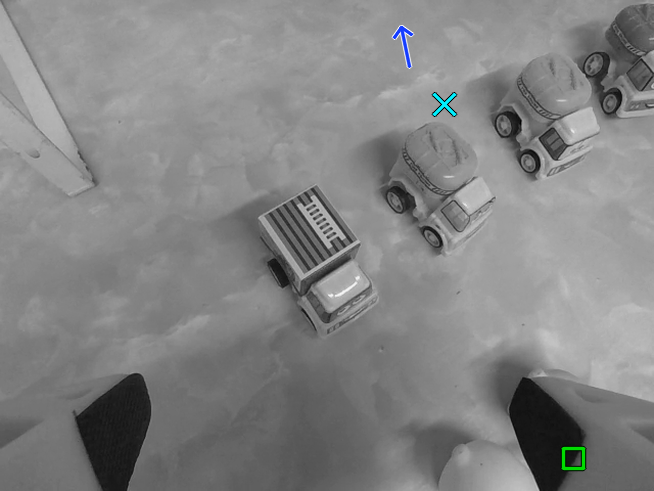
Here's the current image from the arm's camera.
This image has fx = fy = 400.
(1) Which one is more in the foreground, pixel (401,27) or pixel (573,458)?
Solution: Pixel (573,458).
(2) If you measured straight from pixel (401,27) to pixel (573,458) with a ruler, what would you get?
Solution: 22.5 cm.
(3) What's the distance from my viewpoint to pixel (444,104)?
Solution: 21.1 cm.
